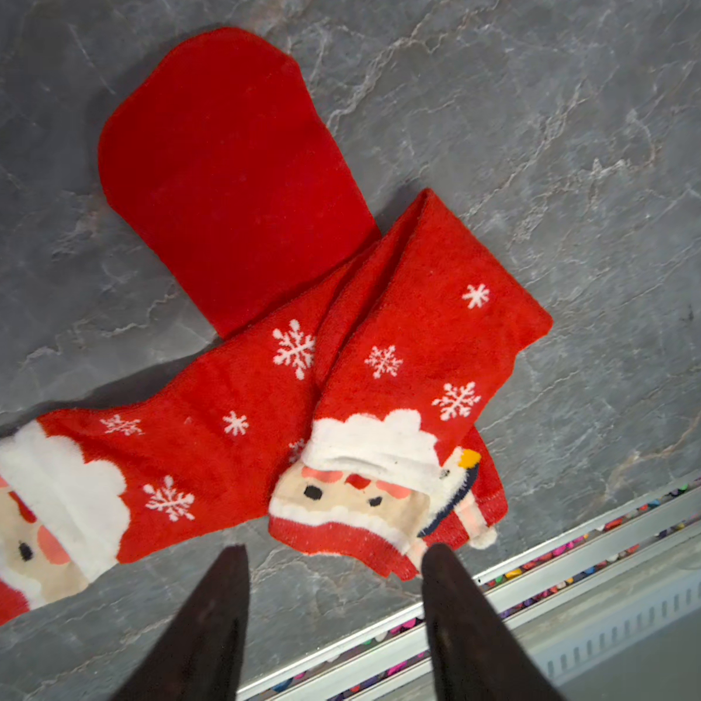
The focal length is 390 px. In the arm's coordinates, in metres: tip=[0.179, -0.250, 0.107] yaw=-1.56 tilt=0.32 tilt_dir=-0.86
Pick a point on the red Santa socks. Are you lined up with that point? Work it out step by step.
Red Santa socks: at (404, 364)
Going straight down, the gripper lands at: (279, 413)
Error right in the image ≈ 0.052 m
Error up in the image ≈ 0.022 m
Image right, in the arm's axes = (cos(yaw), sin(yaw)) = (cos(-1.56), sin(-1.56)) = (0.011, -1.000)
Image up, in the arm's axes = (-sin(yaw), cos(yaw)) = (1.000, 0.011)
Move = error right × image right + error up × image up = 0.052 × (0.011, -1.000) + 0.022 × (1.000, 0.011) = (0.023, -0.052) m
Goal = tip + move = (0.179, -0.250) + (0.023, -0.052) = (0.202, -0.302) m
Length of the move = √(0.023² + (-0.052)²) = 0.057 m
Lined up (within 0.02 m)? 0.057 ≥ 0.02, so no
